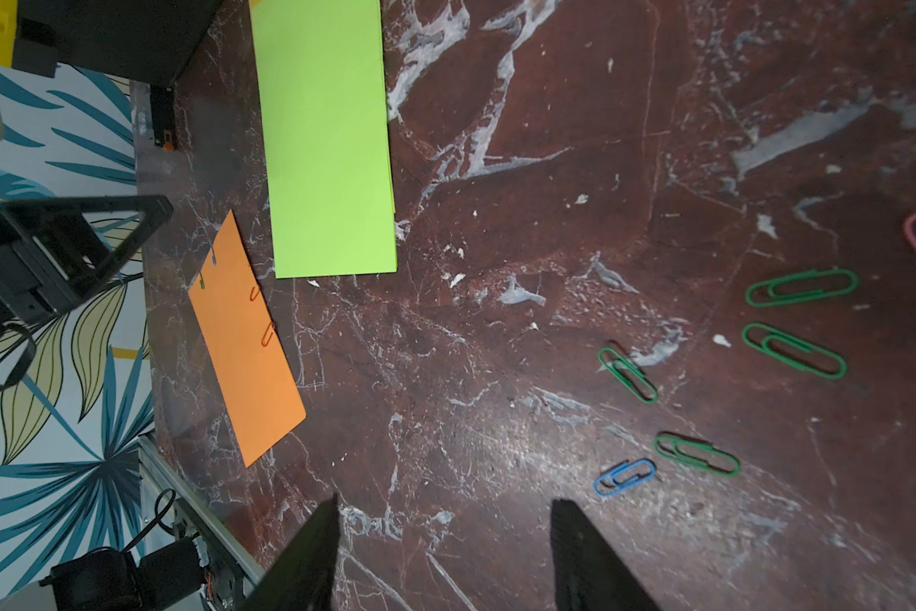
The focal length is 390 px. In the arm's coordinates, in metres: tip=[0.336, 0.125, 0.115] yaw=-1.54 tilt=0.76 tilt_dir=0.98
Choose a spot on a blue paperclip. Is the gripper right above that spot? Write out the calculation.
Blue paperclip: pixel (614, 483)
Spot straight below the gripper: (584, 407)
Gap right in the image ≈ 0.014 m
Gap up in the image ≈ -0.029 m
Image right, in the arm's axes = (cos(yaw), sin(yaw)) = (cos(-1.54), sin(-1.54)) = (0.031, -1.000)
Image up, in the arm's axes = (-sin(yaw), cos(yaw)) = (1.000, 0.031)
Move = gap right × image right + gap up × image up = 0.014 × (0.031, -1.000) + (-0.029) × (1.000, 0.031) = (-0.029, -0.015) m
Goal = tip + move = (0.336, 0.125) + (-0.029, -0.015) = (0.307, 0.110) m
Distance to move = √((-0.029)² + (-0.015)²) = 0.033 m
Lined up (within 0.02 m)? 0.033 ≥ 0.02, so no
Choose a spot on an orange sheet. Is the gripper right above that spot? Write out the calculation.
Orange sheet: pixel (263, 399)
Spot straight below the gripper: (584, 407)
Gap right in the image ≈ -0.313 m
Gap up in the image ≈ -0.058 m, ignoring height (the point only appears above the landing spot because of the viewpoint)
Image right, in the arm's axes = (cos(yaw), sin(yaw)) = (cos(-1.54), sin(-1.54)) = (0.031, -1.000)
Image up, in the arm's axes = (-sin(yaw), cos(yaw)) = (1.000, 0.031)
Move = gap right × image right + gap up × image up = -0.313 × (0.031, -1.000) + (-0.058) × (1.000, 0.031) = (-0.068, 0.311) m
Goal = tip + move = (0.336, 0.125) + (-0.068, 0.311) = (0.268, 0.436) m
Distance to move = √((-0.068)² + 0.311²) = 0.318 m
Lined up (within 0.02 m)? 0.318 ≥ 0.02, so no
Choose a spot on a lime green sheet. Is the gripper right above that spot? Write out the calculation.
Lime green sheet: pixel (316, 19)
Spot straight below the gripper: (584, 407)
Gap right in the image ≈ -0.192 m
Gap up in the image ≈ 0.226 m
Image right, in the arm's axes = (cos(yaw), sin(yaw)) = (cos(-1.54), sin(-1.54)) = (0.031, -1.000)
Image up, in the arm's axes = (-sin(yaw), cos(yaw)) = (1.000, 0.031)
Move = gap right × image right + gap up × image up = -0.192 × (0.031, -1.000) + 0.226 × (1.000, 0.031) = (0.220, 0.199) m
Goal = tip + move = (0.336, 0.125) + (0.220, 0.199) = (0.556, 0.324) m
Distance to move = √(0.220² + 0.199²) = 0.297 m
Lined up (within 0.02 m)? 0.297 ≥ 0.02, so no
